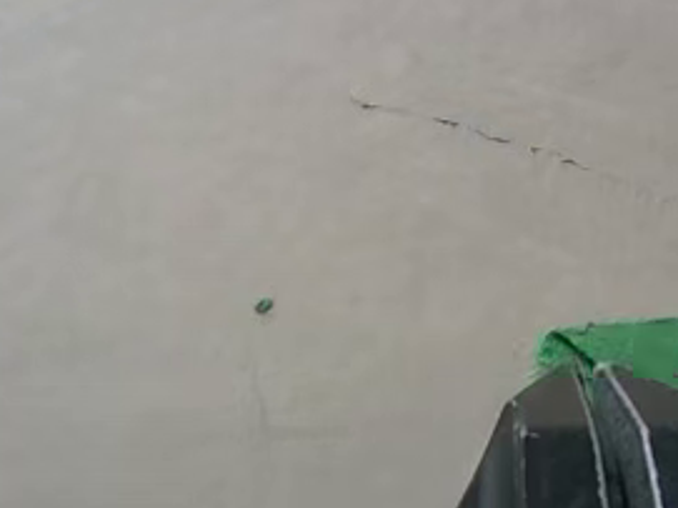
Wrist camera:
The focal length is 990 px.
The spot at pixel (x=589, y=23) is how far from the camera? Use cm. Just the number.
14.6
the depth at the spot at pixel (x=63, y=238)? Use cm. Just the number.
12.0
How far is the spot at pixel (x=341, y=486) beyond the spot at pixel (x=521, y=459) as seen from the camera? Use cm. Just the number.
3.3
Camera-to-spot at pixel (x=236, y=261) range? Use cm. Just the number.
12.0
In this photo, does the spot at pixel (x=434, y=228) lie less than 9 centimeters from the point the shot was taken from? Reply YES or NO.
NO
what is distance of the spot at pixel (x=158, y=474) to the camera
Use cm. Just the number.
10.5
